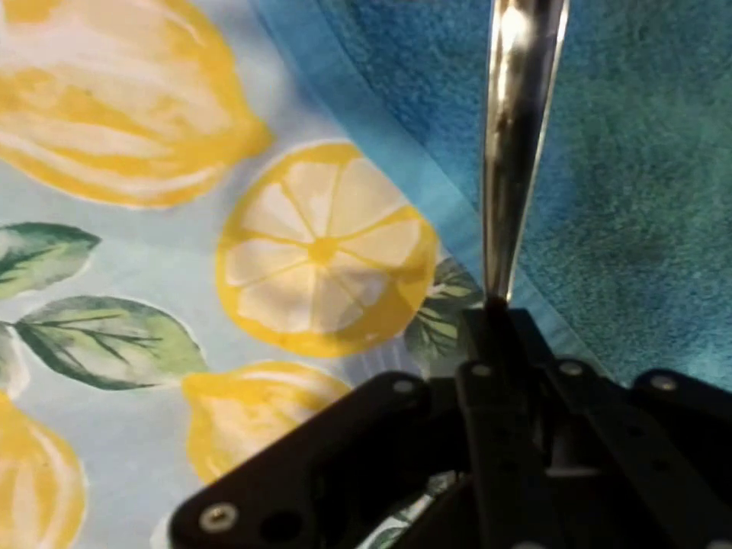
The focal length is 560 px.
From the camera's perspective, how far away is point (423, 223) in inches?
7.51

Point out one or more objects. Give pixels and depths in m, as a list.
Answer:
- silver spoon [527, 129]: 0.132 m
- lemon-print tablecloth [158, 259]: 0.187 m
- blue towel [668, 229]: 0.198 m

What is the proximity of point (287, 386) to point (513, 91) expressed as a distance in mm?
134

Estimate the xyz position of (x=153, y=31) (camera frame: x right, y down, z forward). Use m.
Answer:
(-0.060, -0.068, 0.162)

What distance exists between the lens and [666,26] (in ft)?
0.56

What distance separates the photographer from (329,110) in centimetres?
16.9

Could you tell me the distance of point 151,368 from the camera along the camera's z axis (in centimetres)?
20.2

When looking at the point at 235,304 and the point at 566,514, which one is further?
the point at 235,304

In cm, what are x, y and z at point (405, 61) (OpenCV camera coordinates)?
(1.2, -6.4, 16.8)

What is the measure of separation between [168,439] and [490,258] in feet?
0.46

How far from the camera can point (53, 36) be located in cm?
16.0

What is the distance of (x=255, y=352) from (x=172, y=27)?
0.11 meters

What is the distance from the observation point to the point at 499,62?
12.8cm

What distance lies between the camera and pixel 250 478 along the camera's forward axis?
94 mm

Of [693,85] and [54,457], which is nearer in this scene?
[693,85]

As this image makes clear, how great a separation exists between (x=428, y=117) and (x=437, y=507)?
12.2 centimetres

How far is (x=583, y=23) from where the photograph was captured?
6.64 inches

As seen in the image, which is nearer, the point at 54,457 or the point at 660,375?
the point at 660,375
